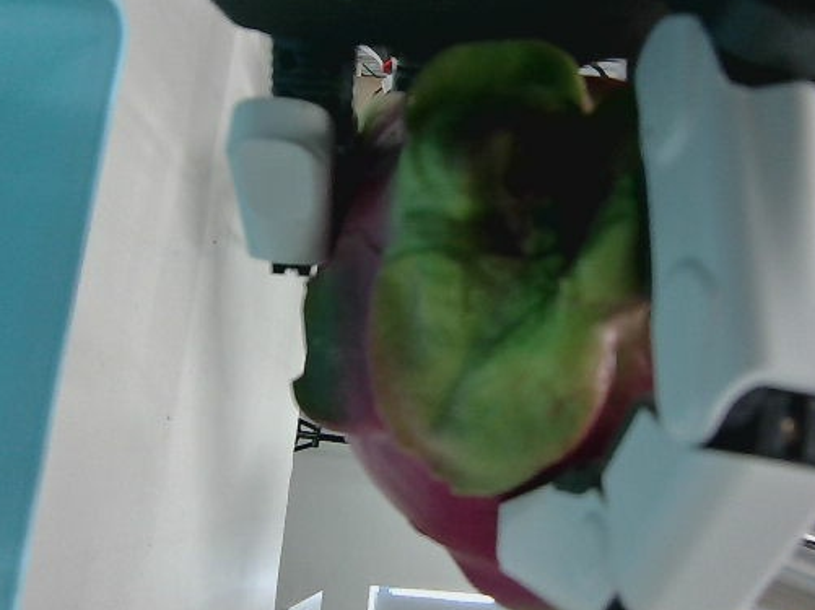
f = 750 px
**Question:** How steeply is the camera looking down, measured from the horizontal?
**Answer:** about 2 degrees

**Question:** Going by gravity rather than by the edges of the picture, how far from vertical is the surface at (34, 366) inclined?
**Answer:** about 2 degrees

